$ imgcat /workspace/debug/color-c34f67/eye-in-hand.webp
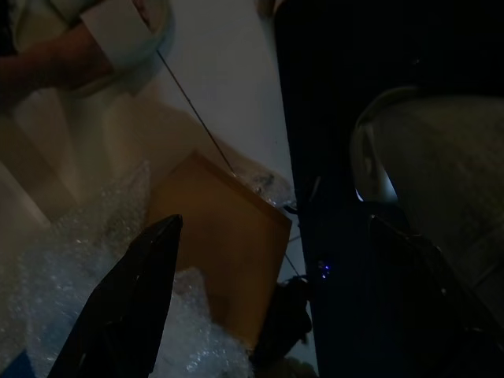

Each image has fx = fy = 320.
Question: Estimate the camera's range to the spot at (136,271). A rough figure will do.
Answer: about 77 mm

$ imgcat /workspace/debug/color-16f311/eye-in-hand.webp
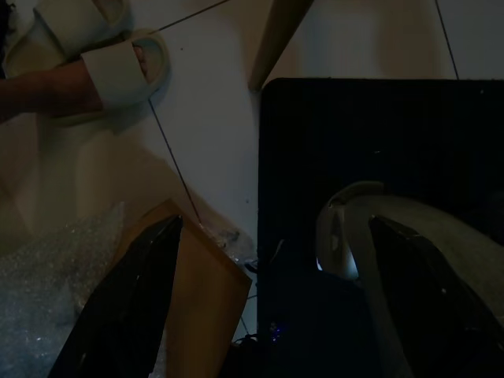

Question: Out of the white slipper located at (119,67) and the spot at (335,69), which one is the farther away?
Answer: the spot at (335,69)

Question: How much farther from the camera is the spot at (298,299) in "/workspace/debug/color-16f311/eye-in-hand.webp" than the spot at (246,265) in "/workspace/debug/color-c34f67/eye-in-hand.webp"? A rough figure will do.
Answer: 188 mm

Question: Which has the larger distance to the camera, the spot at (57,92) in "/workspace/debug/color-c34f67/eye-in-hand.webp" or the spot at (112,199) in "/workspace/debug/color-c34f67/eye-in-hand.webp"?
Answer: the spot at (57,92) in "/workspace/debug/color-c34f67/eye-in-hand.webp"

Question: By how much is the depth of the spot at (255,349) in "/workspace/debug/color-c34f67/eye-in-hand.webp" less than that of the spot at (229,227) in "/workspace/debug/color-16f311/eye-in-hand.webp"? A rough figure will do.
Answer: 250 mm

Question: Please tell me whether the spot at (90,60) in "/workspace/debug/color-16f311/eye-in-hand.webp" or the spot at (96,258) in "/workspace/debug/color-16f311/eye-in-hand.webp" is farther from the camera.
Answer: the spot at (90,60) in "/workspace/debug/color-16f311/eye-in-hand.webp"

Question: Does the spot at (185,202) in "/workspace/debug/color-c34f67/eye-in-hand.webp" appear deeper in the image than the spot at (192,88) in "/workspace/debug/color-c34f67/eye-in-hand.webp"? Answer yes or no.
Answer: no

